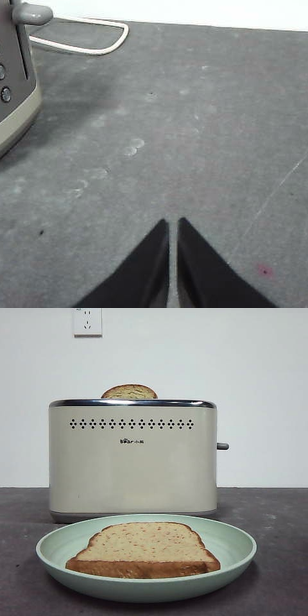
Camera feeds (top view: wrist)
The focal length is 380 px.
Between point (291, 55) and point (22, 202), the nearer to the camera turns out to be point (22, 202).
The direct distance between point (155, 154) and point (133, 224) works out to 0.091 meters.
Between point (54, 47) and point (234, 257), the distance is 0.456 meters.
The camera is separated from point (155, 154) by 0.360 meters.
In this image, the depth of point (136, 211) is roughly 0.299 meters.
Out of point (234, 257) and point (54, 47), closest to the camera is point (234, 257).
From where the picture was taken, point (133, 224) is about 0.287 meters away.
